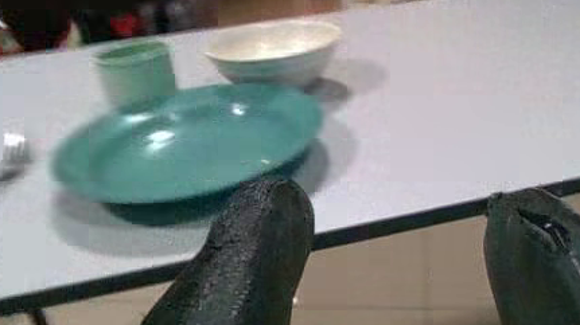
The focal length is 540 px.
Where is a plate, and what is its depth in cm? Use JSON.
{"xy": [205, 140], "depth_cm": 49.5}
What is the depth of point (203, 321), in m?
0.061
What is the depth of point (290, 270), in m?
0.082
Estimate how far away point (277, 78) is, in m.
0.537
